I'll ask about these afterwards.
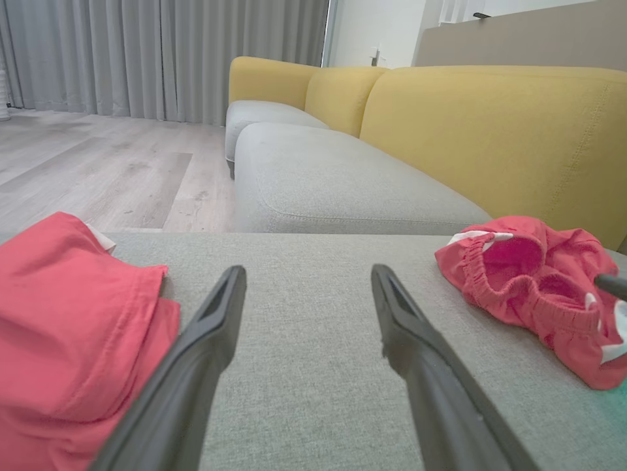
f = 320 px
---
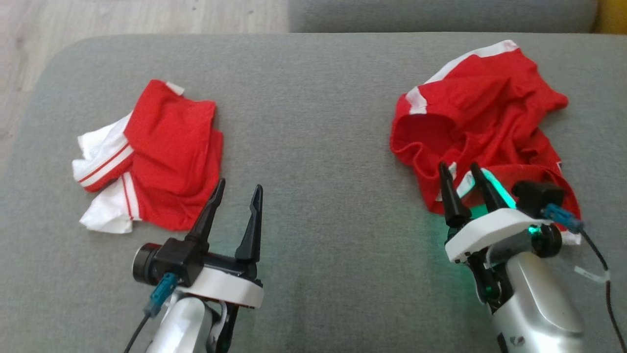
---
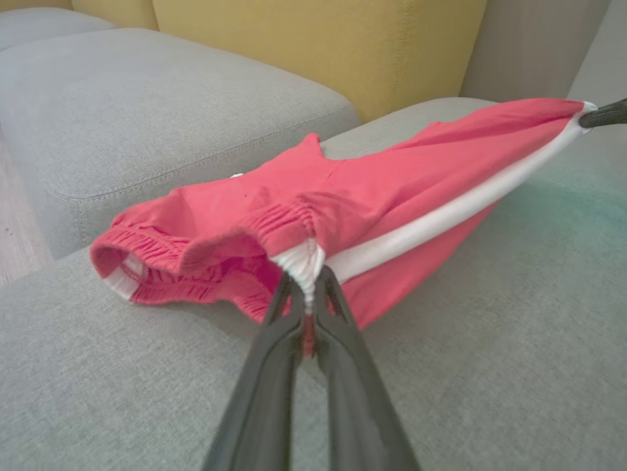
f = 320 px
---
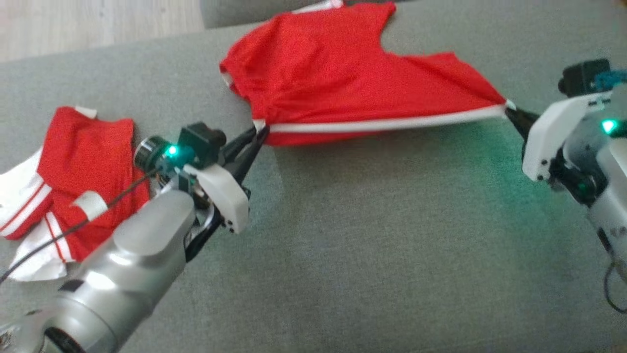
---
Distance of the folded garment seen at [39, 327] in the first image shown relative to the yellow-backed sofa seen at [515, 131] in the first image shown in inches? 35.7
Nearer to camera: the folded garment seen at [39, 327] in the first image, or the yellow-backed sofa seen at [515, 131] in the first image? folded garment
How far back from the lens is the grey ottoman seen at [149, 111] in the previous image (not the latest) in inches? 19.6
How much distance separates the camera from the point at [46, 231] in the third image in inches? 16.6
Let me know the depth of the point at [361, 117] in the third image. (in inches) 27.6
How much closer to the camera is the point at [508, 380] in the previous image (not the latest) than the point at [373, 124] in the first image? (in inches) 52.7
